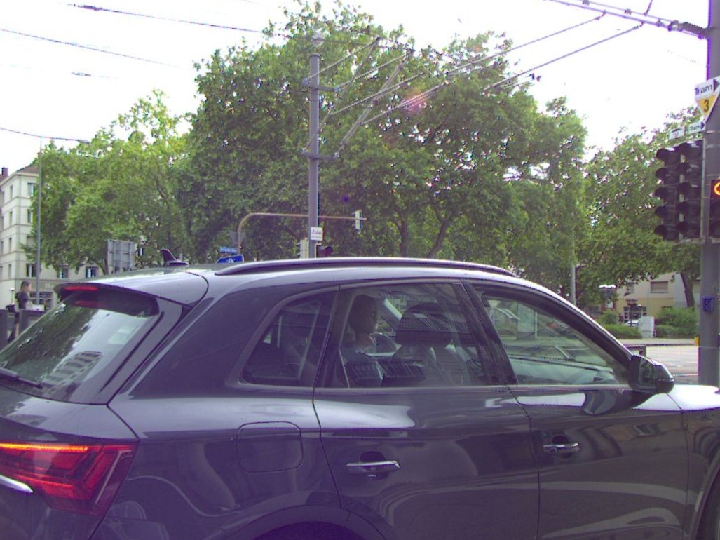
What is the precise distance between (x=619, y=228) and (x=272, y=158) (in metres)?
45.6

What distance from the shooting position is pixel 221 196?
44012 mm

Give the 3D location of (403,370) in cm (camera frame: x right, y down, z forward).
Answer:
(19, 44, 319)

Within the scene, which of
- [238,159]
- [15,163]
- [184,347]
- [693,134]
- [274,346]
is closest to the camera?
[184,347]

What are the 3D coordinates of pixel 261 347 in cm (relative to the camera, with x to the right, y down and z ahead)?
(-34, 26, 236)

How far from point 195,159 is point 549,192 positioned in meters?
22.7

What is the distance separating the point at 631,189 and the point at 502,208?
43750mm

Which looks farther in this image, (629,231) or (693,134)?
(629,231)

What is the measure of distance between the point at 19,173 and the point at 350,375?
8182cm

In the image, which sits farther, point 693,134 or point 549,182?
point 549,182

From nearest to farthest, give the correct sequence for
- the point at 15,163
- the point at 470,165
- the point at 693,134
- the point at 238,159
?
the point at 693,134 → the point at 470,165 → the point at 238,159 → the point at 15,163

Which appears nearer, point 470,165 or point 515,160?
point 470,165

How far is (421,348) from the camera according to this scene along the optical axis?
9.99 feet

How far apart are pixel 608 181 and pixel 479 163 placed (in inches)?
1795

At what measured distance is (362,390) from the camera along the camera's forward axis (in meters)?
3.69

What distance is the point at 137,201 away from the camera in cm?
6229

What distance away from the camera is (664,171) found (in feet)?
36.1

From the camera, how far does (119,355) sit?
210 centimetres

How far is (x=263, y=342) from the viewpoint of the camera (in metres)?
2.42

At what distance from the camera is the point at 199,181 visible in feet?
144

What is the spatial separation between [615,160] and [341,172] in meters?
52.7

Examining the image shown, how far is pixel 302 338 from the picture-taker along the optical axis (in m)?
2.35

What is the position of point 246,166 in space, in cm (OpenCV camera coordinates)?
(-777, -677, 4657)
